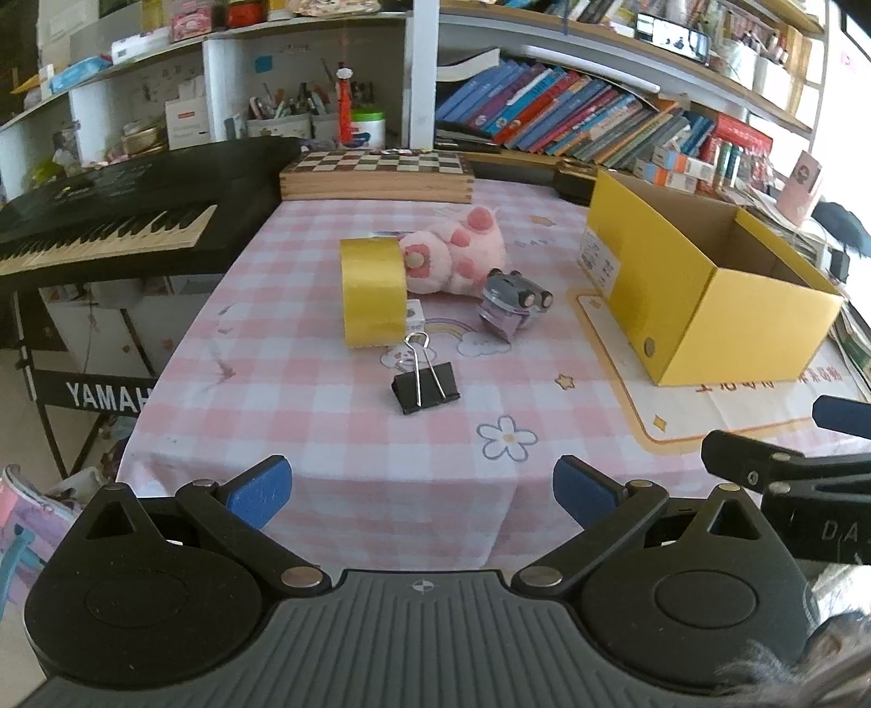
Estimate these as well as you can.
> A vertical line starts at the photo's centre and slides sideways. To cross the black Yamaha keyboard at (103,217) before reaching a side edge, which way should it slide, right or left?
left
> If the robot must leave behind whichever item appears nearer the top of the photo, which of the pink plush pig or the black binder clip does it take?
the black binder clip
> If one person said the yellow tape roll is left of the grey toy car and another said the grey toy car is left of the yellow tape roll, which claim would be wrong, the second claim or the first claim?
the second claim
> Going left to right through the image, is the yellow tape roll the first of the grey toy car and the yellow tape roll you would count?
yes
